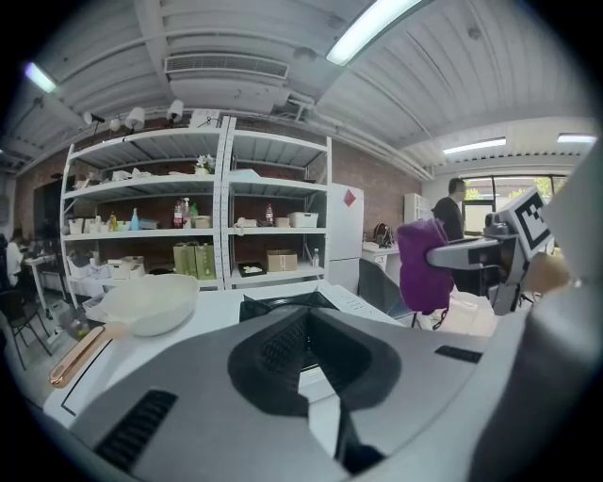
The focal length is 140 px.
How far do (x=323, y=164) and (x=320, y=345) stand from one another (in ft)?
7.81

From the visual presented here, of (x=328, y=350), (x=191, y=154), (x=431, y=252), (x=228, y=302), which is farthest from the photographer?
(x=191, y=154)

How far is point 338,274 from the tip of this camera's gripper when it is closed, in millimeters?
1596

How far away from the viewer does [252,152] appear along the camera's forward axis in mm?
1403

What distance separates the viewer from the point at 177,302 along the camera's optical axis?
38.2cm

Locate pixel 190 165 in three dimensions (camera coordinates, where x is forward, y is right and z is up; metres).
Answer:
(1.325, -1.361, 0.904)

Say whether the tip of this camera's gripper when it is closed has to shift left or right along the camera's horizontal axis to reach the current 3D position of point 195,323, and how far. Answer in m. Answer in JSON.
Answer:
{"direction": "left", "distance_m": 0.316}

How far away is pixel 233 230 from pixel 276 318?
1140 millimetres

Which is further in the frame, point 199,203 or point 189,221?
point 199,203

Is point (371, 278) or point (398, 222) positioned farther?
point (398, 222)

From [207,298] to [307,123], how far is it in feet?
7.34

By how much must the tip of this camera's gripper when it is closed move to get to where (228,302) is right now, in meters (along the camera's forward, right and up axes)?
(0.340, -0.279, -0.169)

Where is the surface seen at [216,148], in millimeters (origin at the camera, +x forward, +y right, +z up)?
(1186, -912, 956)

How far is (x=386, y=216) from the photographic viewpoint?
2831 mm

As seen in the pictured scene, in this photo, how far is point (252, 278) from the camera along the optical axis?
45.90 inches

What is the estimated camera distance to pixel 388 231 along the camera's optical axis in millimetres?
2225

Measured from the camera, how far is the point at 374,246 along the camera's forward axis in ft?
6.99

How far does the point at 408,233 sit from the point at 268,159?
1.83 m

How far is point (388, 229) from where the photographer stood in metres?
2.23

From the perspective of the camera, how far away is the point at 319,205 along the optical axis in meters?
1.55

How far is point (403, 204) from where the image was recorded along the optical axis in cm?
310.7

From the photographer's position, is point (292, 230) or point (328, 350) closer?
point (328, 350)

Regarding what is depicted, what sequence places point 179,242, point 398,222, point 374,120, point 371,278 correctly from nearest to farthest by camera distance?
point 371,278
point 179,242
point 374,120
point 398,222

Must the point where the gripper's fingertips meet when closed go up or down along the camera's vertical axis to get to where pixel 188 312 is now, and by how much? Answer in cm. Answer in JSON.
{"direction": "down", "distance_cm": 14.5}

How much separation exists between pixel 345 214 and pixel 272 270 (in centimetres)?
98.9

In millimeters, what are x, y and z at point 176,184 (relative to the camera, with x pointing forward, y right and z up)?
(919, -1078, 477)

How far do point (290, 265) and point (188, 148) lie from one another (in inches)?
63.91
